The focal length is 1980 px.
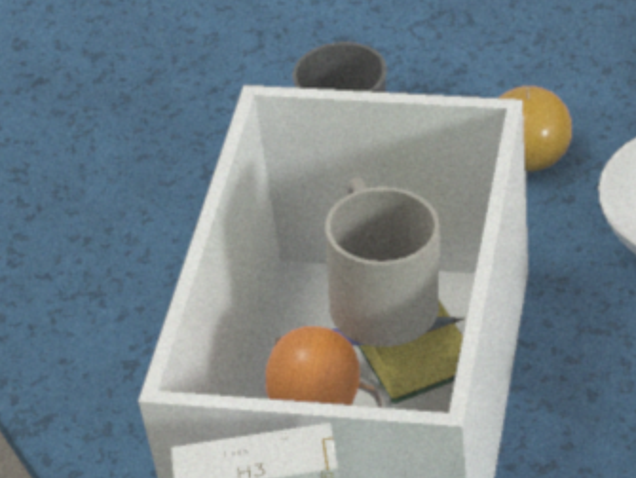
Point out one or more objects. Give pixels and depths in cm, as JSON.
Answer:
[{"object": "mug", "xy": [382, 289], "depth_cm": 127.2}]

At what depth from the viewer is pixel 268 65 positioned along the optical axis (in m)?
1.708

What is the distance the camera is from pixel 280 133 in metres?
1.437

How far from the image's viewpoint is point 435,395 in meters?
1.416

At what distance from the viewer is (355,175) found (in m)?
1.451

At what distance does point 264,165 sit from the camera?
1461 mm
